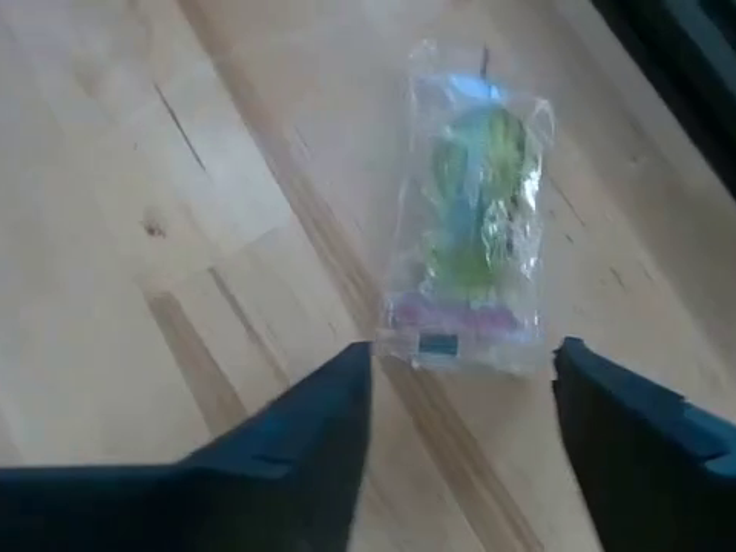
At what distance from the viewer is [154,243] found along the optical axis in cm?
13.7

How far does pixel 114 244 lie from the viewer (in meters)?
0.139

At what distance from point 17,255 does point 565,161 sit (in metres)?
0.146

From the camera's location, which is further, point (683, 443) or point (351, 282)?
point (351, 282)

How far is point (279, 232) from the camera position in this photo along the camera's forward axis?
0.433ft

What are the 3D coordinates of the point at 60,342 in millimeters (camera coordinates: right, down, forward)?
(-78, 17, 136)

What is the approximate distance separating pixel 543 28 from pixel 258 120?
81 mm

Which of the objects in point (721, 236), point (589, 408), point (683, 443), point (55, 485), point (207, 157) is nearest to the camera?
point (55, 485)

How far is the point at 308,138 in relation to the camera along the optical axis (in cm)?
13.5

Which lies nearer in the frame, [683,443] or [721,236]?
[683,443]

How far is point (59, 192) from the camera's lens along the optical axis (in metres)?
0.143

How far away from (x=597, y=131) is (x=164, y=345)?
0.406ft

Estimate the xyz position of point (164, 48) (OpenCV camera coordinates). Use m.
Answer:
(-0.056, -0.064, 0.145)

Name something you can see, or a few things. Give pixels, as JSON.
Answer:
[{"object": "clear-wrapped green candy", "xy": [469, 215]}]

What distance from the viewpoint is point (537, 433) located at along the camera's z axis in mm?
115

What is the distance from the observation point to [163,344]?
13.2cm

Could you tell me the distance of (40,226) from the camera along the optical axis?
142mm

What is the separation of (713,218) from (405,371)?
86mm
